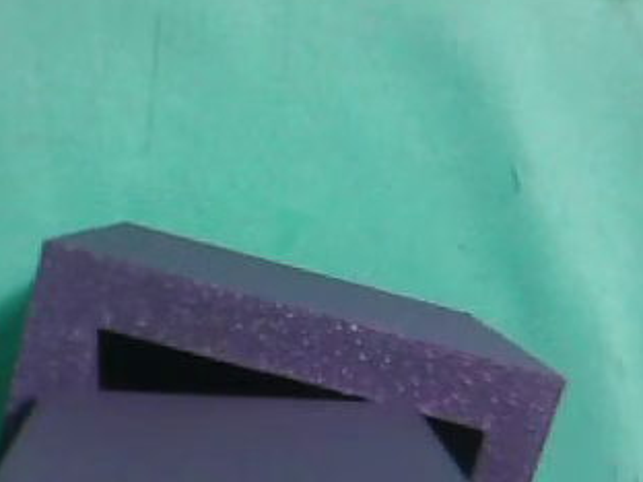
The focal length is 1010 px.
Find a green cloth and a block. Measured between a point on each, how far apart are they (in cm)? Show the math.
Green cloth: at (594, 136), depth: about 23.0 cm
Block: at (137, 307), depth: about 15.6 cm
Difference in the image plane: about 10.6 cm
Depth difference = 23.0 - 15.6 = 7.4 cm
Total distance = sqrt(difference in the image plane^2 + depth difference^2) = sqrt(10.6^2 + 7.4^2) = 12.9 cm
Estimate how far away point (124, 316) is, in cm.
15.7
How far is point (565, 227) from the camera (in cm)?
23.3
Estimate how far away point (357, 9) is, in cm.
22.5
